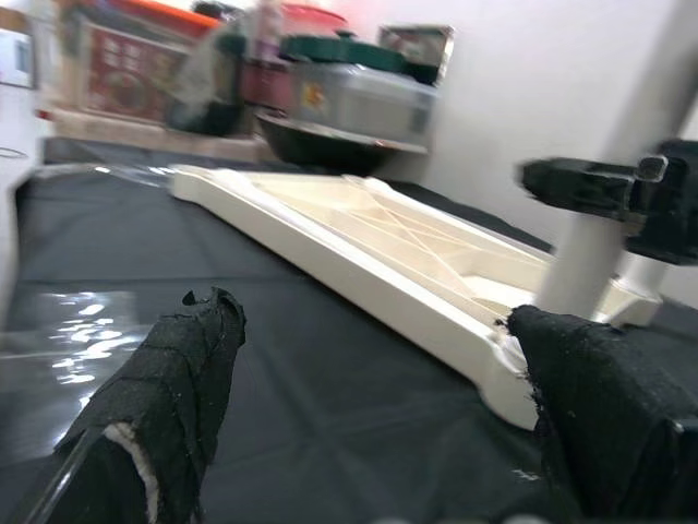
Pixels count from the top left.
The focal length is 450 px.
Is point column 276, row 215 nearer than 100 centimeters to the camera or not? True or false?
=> true
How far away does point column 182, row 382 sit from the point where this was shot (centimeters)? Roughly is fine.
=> about 7 centimeters
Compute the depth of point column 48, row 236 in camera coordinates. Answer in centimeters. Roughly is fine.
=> about 38 centimeters
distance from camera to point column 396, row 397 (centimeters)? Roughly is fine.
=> about 28 centimeters
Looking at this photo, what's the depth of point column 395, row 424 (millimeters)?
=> about 257 millimeters
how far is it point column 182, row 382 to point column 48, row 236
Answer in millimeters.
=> about 392 millimeters
